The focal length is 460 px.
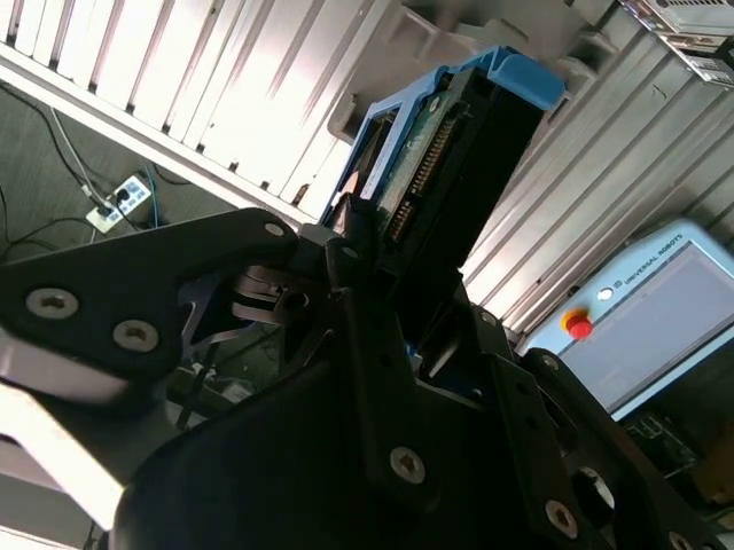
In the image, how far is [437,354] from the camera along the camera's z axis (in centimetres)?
12.3

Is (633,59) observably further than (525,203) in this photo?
No

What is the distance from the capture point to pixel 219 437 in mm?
63

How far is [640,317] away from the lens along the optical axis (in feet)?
1.908

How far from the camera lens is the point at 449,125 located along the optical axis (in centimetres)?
11.8

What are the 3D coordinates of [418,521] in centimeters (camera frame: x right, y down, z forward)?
(0.7, 3.4, 6.2)

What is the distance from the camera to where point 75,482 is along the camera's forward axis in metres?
0.063

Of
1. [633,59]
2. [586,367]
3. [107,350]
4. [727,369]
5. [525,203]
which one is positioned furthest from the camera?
[727,369]

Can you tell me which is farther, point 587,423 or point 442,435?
point 587,423

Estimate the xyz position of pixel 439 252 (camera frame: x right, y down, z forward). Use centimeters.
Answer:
(1.9, -0.5, 11.7)

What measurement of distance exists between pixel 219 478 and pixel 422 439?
3.0 centimetres

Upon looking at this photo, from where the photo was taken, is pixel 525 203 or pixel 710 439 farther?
pixel 710 439

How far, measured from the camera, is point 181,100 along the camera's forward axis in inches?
18.88

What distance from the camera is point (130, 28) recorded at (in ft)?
1.449

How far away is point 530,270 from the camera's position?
23.04 inches

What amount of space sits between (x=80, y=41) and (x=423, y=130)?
1.542 ft

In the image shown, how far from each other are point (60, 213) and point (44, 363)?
5.531ft

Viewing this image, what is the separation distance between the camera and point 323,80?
1.536ft

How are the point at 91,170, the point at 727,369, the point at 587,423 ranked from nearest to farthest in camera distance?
the point at 587,423
the point at 91,170
the point at 727,369

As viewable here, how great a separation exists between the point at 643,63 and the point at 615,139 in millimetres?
77

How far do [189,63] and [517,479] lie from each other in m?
0.502

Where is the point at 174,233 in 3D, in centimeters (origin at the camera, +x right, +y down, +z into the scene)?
(-3.9, -0.8, 9.3)
